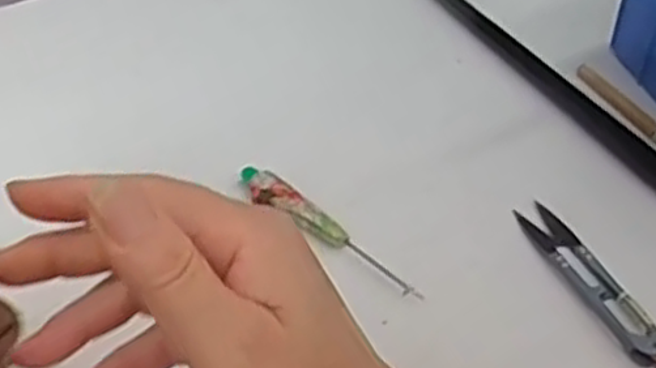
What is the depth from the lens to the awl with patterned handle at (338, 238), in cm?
43.5
